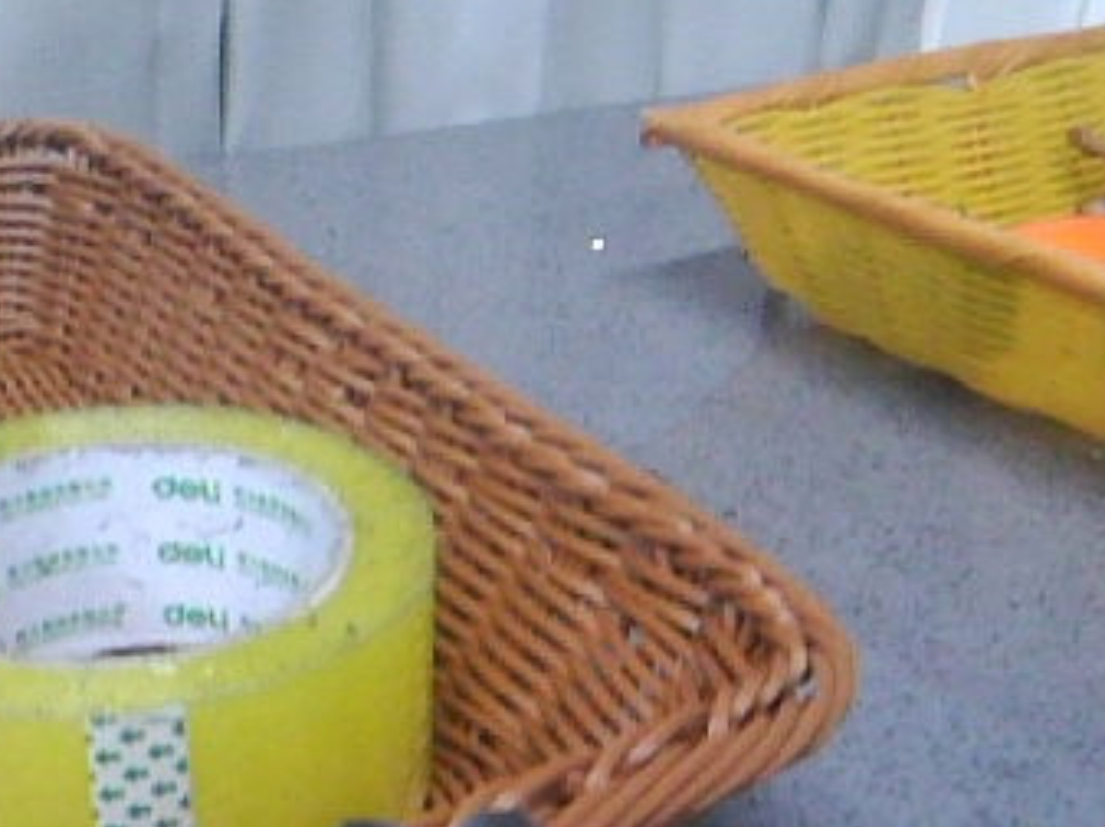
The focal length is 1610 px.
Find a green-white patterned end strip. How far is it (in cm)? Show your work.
Location: (139, 749)
Endpoints: (95, 823), (193, 814)
Size in the image = √((193 − 95)² + (823 − 814)²) = 98 px
Physical size ≈ 1.4 cm
Depth = focal length × physical size ÷ size in the image = 1610 × 1.4 ÷ 98 = 23.0 cm
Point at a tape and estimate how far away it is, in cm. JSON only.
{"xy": [175, 680], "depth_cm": 24.1}
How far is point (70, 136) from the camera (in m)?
0.463
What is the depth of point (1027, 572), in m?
0.406
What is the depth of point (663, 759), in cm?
23.2
